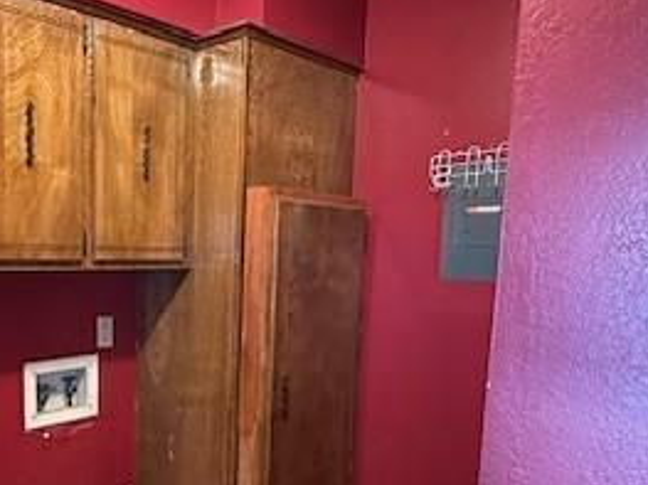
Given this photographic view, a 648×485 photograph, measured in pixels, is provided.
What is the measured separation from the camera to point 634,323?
3.23 ft

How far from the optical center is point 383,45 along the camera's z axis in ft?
9.08

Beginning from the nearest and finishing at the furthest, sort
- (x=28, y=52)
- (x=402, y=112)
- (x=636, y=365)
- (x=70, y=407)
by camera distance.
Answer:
(x=636, y=365)
(x=28, y=52)
(x=70, y=407)
(x=402, y=112)

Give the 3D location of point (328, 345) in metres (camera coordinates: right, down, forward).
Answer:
(-0.01, 0.42, 2.44)

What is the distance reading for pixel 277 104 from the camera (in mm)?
2336

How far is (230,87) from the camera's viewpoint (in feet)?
7.29

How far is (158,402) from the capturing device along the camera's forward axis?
234cm

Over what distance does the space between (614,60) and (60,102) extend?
4.74 feet

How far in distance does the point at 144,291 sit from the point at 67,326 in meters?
0.36

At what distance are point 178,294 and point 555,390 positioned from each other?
1576 mm

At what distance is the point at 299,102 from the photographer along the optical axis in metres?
2.45

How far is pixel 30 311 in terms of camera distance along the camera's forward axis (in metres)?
2.03

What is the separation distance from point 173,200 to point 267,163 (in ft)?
1.20

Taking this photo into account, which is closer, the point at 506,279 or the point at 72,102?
the point at 506,279

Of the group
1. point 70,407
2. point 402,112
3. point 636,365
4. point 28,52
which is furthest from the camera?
point 402,112

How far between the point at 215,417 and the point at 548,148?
1534 millimetres

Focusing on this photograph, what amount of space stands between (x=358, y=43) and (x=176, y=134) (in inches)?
38.0

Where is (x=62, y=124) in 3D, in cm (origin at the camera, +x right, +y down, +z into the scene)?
(-81, -36, 182)

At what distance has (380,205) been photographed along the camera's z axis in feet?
8.86

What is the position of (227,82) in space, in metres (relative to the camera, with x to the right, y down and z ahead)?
(-0.37, -0.55, 2.23)

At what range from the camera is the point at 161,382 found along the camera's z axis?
234 cm

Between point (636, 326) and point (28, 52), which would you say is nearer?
point (636, 326)
